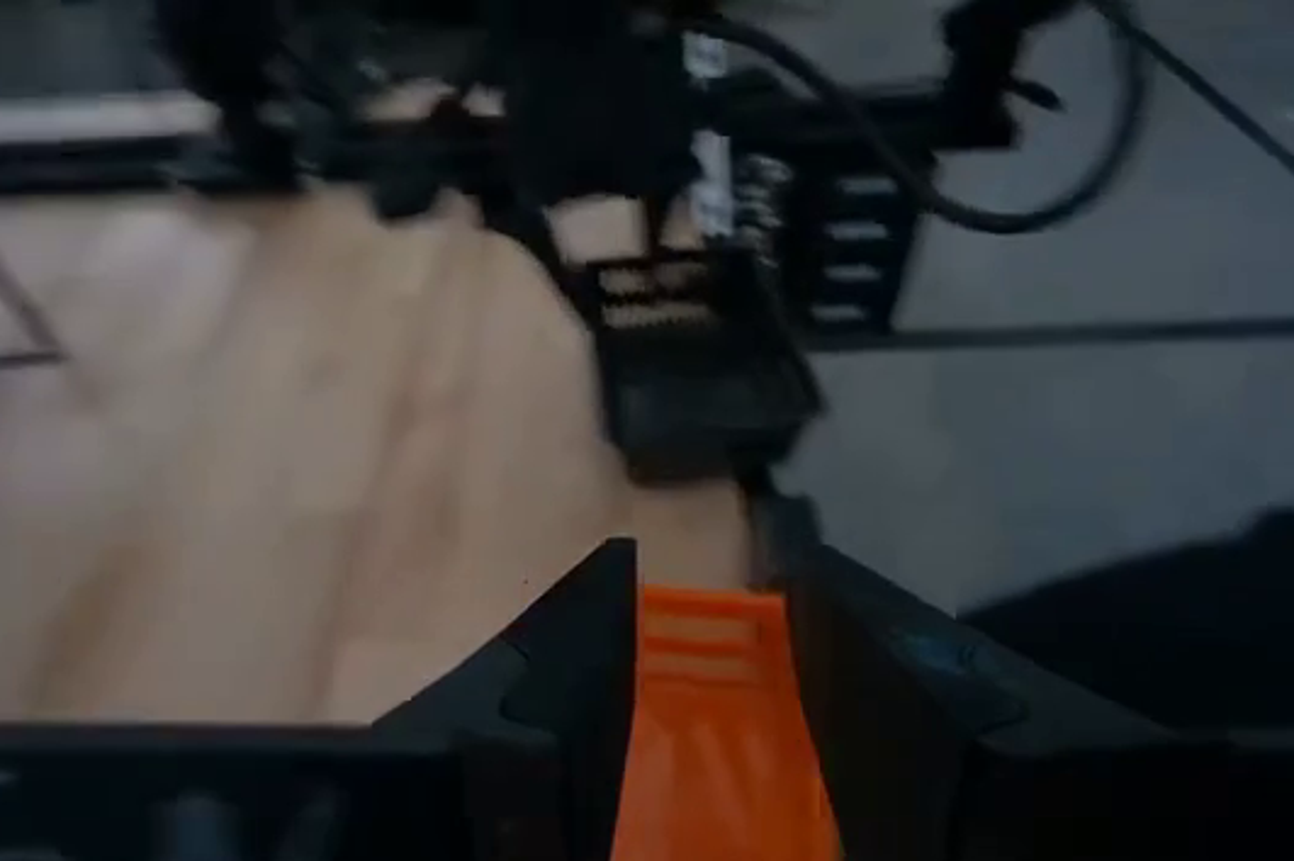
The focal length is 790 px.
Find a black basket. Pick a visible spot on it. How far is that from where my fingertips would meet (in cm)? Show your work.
Where the fingertips would meet: at (722, 583), depth: about 11.0 cm
Black basket: at (711, 402), depth: about 49.1 cm
Forward = object depth - fingertip depth = 49.1 - 11.0 = 38.1 cm
Right of the fingertips: about 2.8 cm
Down from the fingertips: about -4.6 cm
Distance = sqrt(forward^2 + right^2 + down^2) = sqrt(38.1^2 + 2.8^2 + (-4.6)^2) = 38.5 cm
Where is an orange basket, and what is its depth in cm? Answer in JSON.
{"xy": [723, 816], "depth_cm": 31.7}
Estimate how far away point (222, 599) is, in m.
0.394
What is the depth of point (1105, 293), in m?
1.948
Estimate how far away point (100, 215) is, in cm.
65.5
